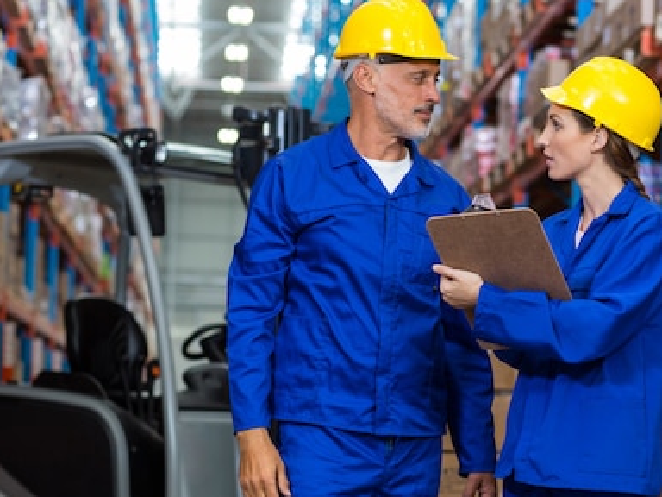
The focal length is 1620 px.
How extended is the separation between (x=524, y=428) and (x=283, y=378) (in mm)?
572

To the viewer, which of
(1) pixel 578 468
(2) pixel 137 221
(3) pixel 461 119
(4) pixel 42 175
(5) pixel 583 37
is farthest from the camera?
(3) pixel 461 119

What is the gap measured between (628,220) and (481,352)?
62 cm

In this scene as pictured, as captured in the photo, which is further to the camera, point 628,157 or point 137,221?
point 137,221

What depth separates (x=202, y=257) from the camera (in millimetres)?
38928

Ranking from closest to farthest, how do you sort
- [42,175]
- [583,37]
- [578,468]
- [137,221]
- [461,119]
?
[578,468]
[137,221]
[42,175]
[583,37]
[461,119]

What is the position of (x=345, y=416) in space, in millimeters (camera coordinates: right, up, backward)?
(31, -362, -3476)

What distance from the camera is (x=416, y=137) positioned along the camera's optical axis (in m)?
3.71

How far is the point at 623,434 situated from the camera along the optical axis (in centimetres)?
322

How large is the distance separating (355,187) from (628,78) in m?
0.66

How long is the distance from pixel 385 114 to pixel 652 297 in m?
0.82

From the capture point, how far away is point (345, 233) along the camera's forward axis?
11.8ft

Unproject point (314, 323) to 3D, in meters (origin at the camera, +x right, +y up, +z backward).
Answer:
(-0.04, -0.17, -3.58)

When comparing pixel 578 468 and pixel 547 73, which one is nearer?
pixel 578 468

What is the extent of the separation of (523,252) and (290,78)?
112ft

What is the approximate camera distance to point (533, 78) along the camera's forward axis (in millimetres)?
9734

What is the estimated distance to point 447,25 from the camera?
14.2 m

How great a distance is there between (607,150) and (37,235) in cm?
969

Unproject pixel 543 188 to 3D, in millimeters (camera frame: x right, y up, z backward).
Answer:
(1493, 418, -11291)

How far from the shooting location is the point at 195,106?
39154 mm

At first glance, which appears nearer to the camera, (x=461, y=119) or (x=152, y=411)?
(x=152, y=411)

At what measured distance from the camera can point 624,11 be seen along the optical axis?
807 cm

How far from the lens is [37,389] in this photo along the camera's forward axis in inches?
245
